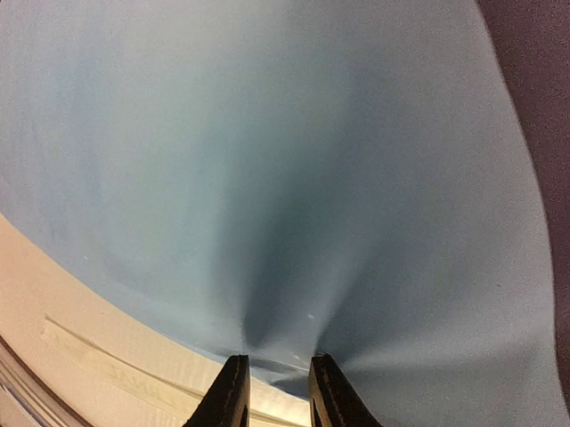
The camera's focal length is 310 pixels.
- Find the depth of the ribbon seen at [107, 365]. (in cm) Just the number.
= 13.5
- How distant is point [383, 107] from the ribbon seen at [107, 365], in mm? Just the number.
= 174
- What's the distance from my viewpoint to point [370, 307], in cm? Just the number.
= 8.7
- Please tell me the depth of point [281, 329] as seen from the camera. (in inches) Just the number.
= 3.8
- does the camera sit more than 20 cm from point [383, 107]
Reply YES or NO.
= NO
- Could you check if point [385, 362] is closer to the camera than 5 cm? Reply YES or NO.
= NO
